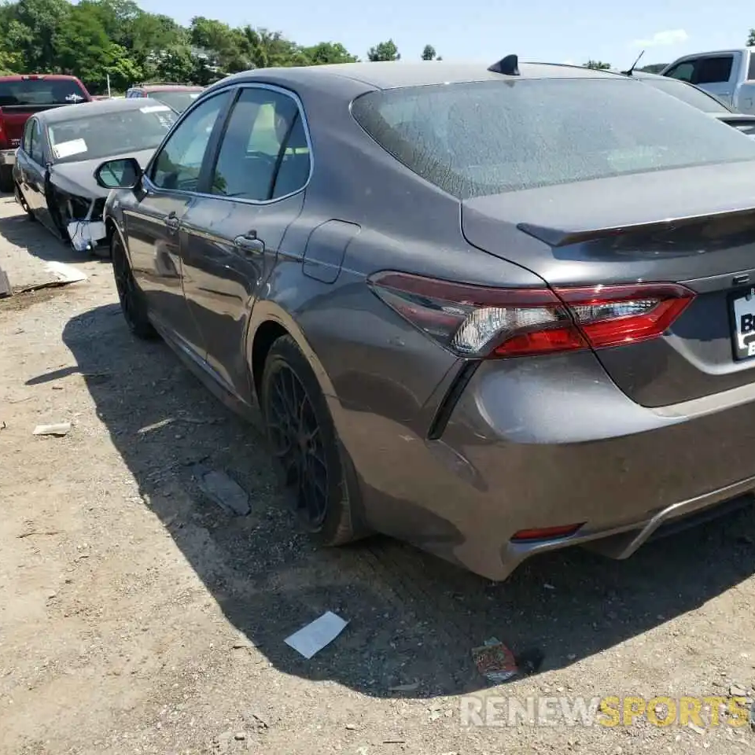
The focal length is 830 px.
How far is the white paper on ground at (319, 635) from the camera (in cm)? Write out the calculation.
Edges: (295, 650), (338, 615)
Physical size: about 18.3 cm
Size in the image = sqrt((338 - 295)^2 + (650 - 615)^2) = 55 px
Depth = focal length * physical size / size in the image = 830 * 18.3 / 55 = 276.2 cm
